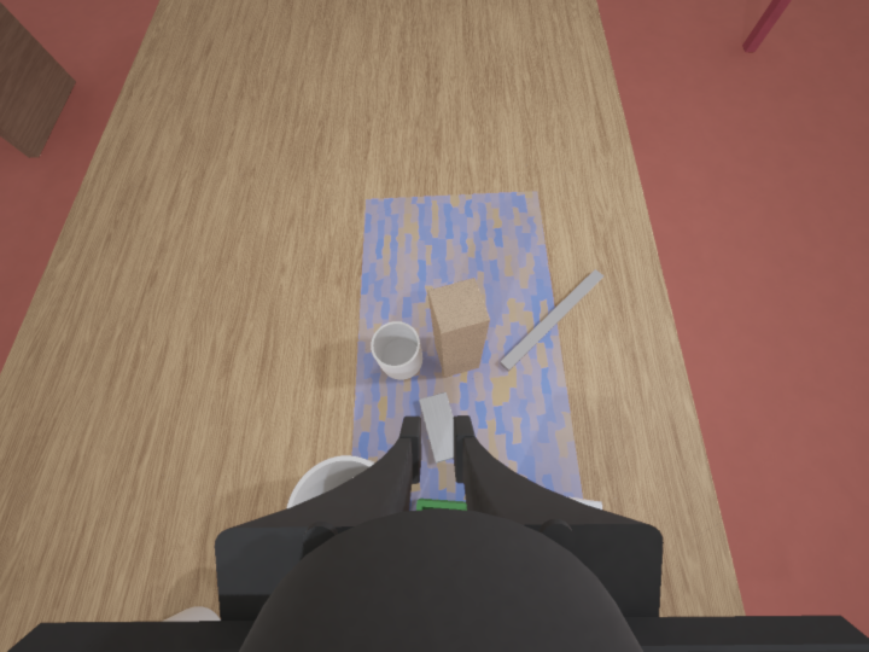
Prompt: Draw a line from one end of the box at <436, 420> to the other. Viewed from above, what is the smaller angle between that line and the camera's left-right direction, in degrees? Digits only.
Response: 75

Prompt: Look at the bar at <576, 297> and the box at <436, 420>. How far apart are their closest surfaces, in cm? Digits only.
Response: 8.9

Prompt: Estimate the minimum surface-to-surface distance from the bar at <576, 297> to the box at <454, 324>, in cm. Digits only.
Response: 3.1

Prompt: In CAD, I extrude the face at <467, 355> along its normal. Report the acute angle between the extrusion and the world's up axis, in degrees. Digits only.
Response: 90

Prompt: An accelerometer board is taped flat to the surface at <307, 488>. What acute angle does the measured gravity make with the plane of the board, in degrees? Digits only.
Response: 1

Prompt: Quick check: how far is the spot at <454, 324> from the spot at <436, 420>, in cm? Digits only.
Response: 18.8

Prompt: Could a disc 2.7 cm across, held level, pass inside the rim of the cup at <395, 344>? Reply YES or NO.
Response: YES

